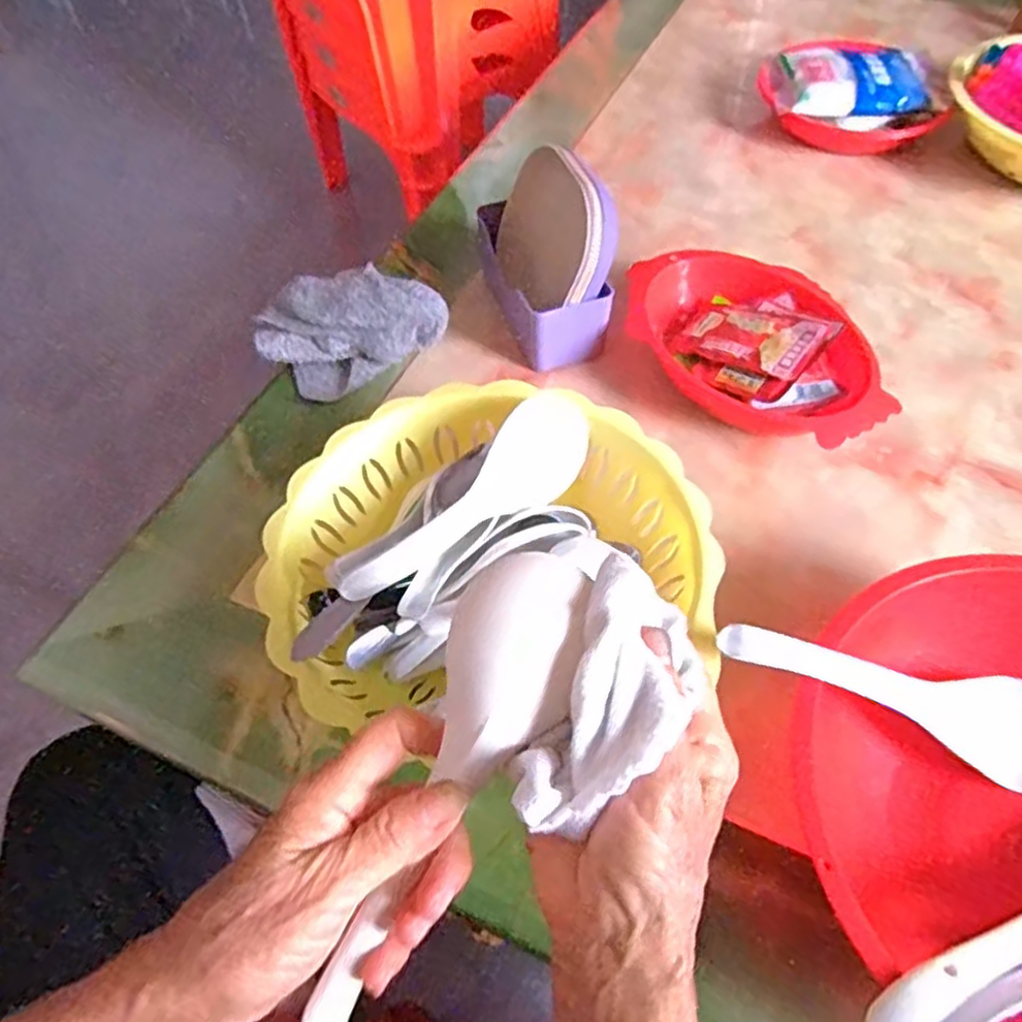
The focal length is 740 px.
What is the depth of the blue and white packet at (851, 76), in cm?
74.9
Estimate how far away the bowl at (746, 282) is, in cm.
56.0
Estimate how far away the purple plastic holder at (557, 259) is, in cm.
57.3
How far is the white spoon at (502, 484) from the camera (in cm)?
43.6
